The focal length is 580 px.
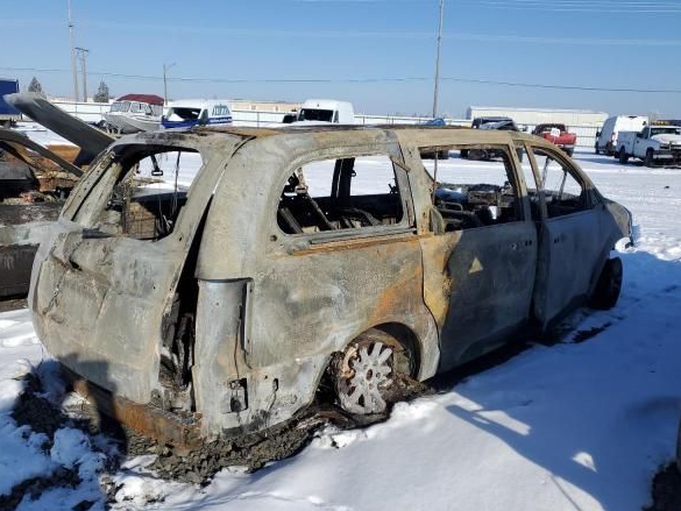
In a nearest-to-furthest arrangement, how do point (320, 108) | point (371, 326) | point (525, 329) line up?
point (371, 326), point (525, 329), point (320, 108)

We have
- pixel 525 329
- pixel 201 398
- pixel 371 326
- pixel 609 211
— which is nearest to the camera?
pixel 201 398

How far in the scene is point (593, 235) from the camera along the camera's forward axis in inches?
203

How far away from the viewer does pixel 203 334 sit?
2.74m

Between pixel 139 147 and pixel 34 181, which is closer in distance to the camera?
pixel 139 147

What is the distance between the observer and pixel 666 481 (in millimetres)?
2902

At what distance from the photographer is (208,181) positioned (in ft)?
9.55

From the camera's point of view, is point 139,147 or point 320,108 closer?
point 139,147

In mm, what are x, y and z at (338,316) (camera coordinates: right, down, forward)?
(-12, 327, 3136)

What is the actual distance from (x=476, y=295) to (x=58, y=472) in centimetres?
266

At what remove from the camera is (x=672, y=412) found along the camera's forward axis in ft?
11.7

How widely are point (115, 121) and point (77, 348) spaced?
72.2 feet

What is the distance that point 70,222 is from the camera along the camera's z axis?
354cm

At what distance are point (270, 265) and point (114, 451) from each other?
140 centimetres

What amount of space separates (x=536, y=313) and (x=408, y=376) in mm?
1313

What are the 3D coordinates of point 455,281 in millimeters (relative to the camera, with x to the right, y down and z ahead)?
(743, 165, 3732)

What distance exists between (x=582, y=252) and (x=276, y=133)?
3087 millimetres

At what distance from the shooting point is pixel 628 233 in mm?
5927

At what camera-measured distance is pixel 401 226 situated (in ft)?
11.4

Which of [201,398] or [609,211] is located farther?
[609,211]

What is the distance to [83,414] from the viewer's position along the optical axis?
3514 mm

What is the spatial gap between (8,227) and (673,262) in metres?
7.62

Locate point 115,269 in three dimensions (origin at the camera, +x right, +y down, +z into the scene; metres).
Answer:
(-1.14, 0.07, 2.97)
